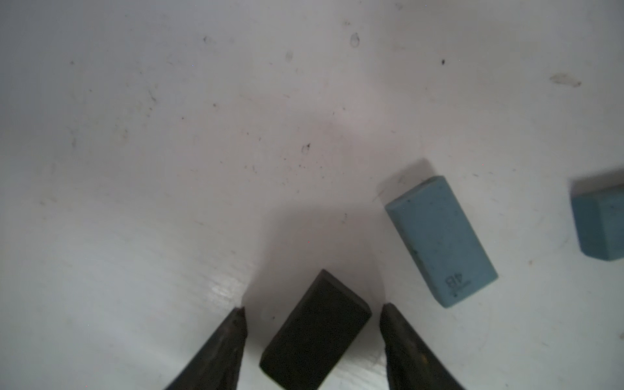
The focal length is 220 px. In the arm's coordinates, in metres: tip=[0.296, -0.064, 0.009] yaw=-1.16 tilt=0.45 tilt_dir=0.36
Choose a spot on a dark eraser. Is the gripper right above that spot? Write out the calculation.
Dark eraser: at (328, 318)
Going straight down, the gripper lands at: (310, 314)
Offset right in the picture ≈ 0.007 m
Offset up in the picture ≈ 0.002 m
Picture right, in the arm's axes = (cos(yaw), sin(yaw)) = (cos(-1.16), sin(-1.16)) = (0.399, -0.917)
Picture up, in the arm's axes = (-sin(yaw), cos(yaw)) = (0.917, 0.399)
Move = offset right · picture right + offset up · picture up = 0.007 · (0.399, -0.917) + 0.002 · (0.917, 0.399) = (0.005, -0.006) m
Goal = tip + move = (0.296, -0.064) + (0.005, -0.006) = (0.301, -0.070) m
Distance to move = √(0.005² + (-0.006)²) = 0.008 m
Lined up (within 0.02 m)? 0.008 < 0.02, so yes
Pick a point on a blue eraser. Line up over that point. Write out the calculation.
Blue eraser: at (425, 213)
Going straight down, the gripper lands at: (310, 314)
Offset right in the picture ≈ 0.046 m
Offset up in the picture ≈ 0.042 m
Picture right, in the arm's axes = (cos(yaw), sin(yaw)) = (cos(-1.16), sin(-1.16)) = (0.399, -0.917)
Picture up, in the arm's axes = (-sin(yaw), cos(yaw)) = (0.917, 0.399)
Move = offset right · picture right + offset up · picture up = 0.046 · (0.399, -0.917) + 0.042 · (0.917, 0.399) = (0.057, -0.025) m
Goal = tip + move = (0.296, -0.064) + (0.057, -0.025) = (0.353, -0.089) m
Distance to move = √(0.057² + (-0.025)²) = 0.062 m
Already lined up (within 0.02 m)? 0.062 ≥ 0.02, so no
